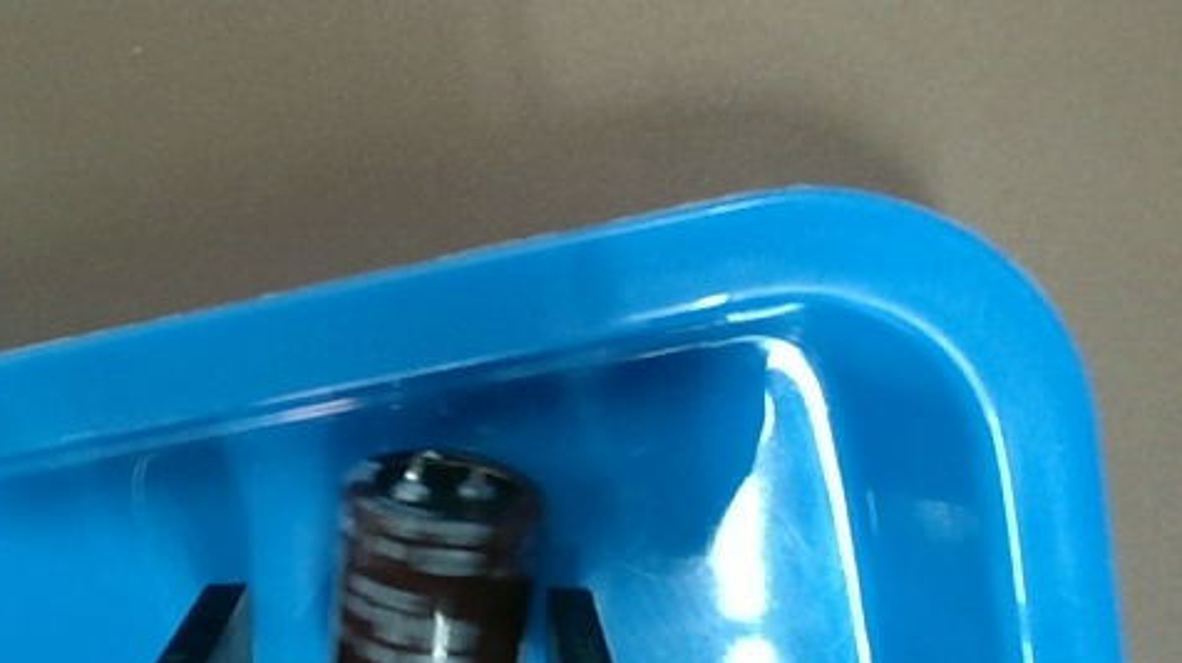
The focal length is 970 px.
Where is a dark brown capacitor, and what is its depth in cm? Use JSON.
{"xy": [435, 634], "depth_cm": 13.4}
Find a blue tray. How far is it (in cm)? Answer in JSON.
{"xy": [944, 376], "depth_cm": 12.0}
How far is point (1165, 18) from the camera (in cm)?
13.6
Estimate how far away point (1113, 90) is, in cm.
13.9
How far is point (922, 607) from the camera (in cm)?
14.4
